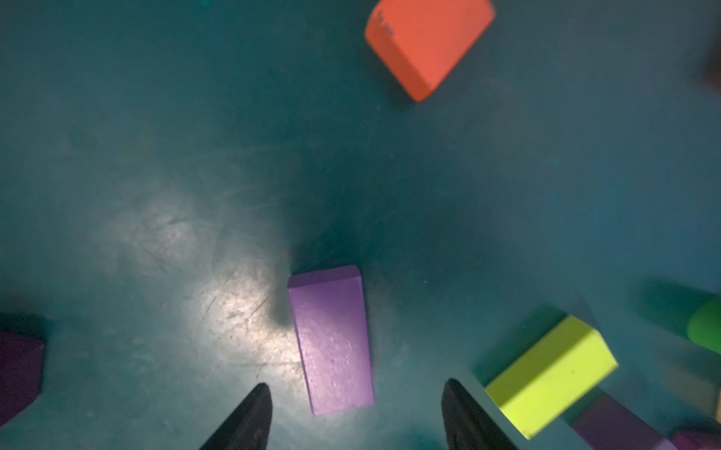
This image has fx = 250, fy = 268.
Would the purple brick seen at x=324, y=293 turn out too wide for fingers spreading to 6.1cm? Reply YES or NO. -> NO
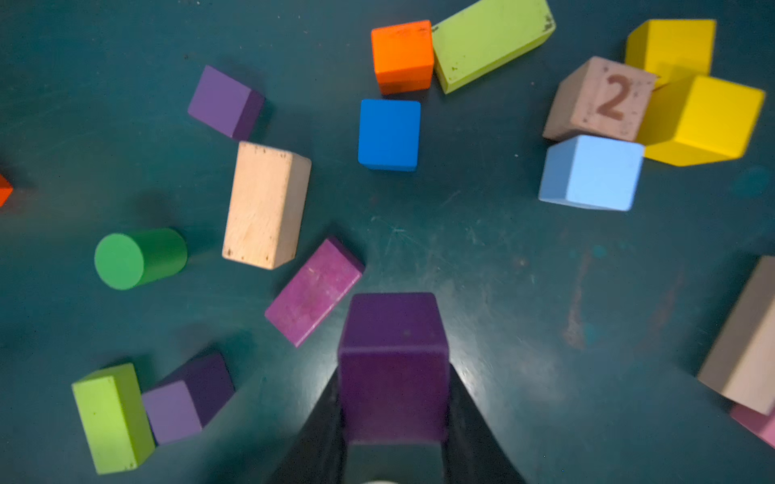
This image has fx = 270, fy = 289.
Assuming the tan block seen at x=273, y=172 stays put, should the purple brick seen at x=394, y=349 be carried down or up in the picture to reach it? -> up
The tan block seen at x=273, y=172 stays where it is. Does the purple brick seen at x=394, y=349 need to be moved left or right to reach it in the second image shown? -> left
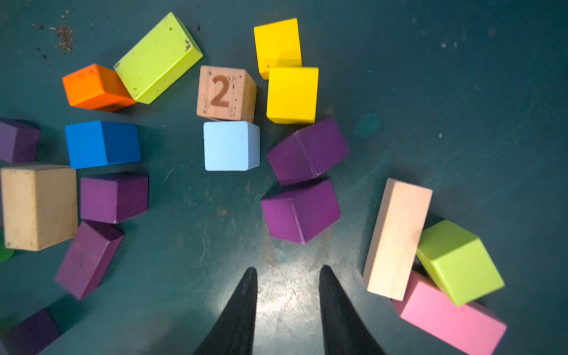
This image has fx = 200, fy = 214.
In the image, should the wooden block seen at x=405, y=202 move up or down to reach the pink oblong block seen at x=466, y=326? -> down
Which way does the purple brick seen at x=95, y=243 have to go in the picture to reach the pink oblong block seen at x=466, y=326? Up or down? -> down
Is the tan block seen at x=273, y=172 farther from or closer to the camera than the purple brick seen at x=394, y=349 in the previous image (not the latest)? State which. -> farther
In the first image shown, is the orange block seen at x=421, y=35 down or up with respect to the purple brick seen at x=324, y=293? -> up
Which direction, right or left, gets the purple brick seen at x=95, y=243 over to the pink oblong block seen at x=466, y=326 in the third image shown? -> right
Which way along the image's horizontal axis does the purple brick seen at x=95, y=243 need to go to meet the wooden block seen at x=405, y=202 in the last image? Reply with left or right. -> right
